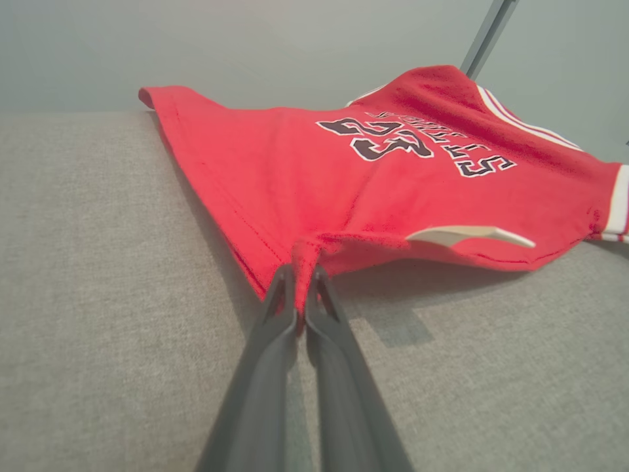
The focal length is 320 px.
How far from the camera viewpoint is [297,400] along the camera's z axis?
4.73 inches

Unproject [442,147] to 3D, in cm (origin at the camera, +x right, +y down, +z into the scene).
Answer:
(11.0, -7.7, 28.3)

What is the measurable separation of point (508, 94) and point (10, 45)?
3.096ft

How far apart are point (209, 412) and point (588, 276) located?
0.774ft

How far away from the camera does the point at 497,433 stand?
130 mm

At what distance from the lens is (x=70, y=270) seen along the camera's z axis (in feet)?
0.455

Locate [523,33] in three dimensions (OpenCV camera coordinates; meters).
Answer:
(0.436, -0.424, 0.664)

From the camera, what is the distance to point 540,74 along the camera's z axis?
2.495 feet

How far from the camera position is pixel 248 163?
0.199 metres

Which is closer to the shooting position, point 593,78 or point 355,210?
point 355,210

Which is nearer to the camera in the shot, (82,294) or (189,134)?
(82,294)

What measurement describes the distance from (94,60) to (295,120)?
36.9cm

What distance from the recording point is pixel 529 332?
0.548ft

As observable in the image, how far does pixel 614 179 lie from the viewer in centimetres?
24.6

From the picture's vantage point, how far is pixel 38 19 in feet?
1.201

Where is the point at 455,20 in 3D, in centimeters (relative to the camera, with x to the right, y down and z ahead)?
(26.1, -39.8, 58.9)

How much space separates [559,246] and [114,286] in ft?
0.843

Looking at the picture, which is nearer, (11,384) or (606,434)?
(11,384)

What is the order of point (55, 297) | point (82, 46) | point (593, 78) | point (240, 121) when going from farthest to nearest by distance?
point (593, 78) > point (82, 46) > point (240, 121) > point (55, 297)

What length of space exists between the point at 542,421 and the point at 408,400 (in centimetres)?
6.0

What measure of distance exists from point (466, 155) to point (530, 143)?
0.057 metres

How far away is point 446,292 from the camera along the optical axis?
0.564 ft

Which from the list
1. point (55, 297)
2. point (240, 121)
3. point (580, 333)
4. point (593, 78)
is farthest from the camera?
point (593, 78)
